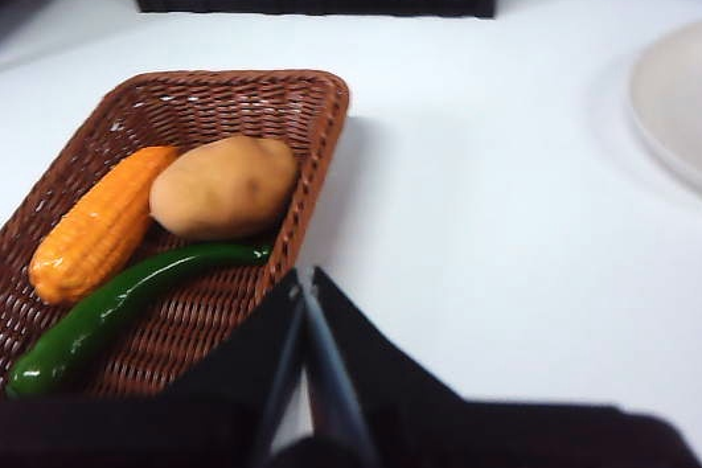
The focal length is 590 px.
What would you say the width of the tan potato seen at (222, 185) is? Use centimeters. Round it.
6 centimeters
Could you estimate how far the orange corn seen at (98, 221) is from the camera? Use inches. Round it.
14 inches
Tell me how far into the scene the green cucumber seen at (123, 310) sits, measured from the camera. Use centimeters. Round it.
34 centimeters
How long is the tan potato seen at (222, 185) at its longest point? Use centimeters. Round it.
9 centimeters
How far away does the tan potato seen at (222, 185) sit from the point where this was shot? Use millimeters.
349 millimeters
